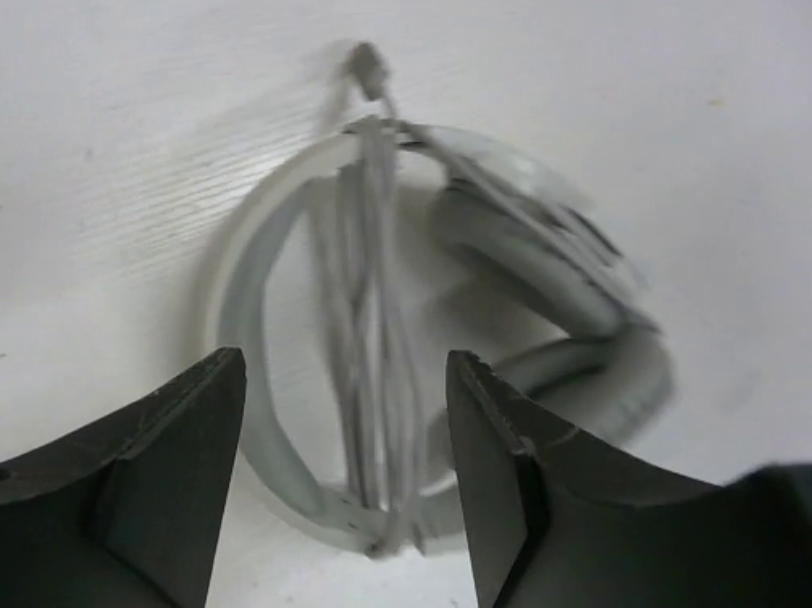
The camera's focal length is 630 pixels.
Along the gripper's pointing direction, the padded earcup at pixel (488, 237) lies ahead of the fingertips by 11.3 cm.
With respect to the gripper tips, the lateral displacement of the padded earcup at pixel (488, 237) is 5.4 cm to the right.
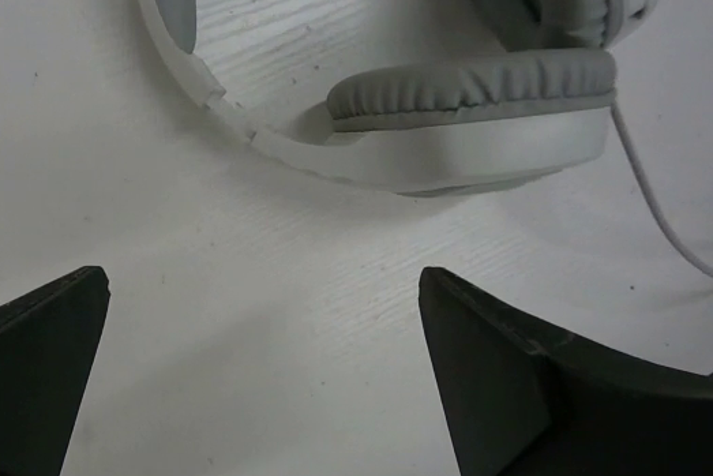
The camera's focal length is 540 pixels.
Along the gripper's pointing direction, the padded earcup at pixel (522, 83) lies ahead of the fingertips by 7.1 cm.
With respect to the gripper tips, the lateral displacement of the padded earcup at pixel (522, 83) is 8.7 cm to the right.
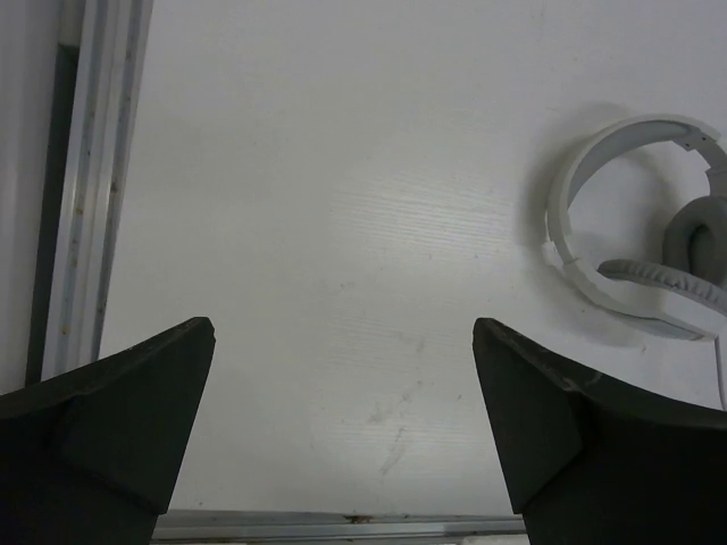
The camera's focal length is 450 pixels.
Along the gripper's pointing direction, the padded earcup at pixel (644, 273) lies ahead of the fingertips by 17.2 cm.
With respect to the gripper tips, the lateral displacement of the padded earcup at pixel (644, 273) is 25.8 cm to the right.
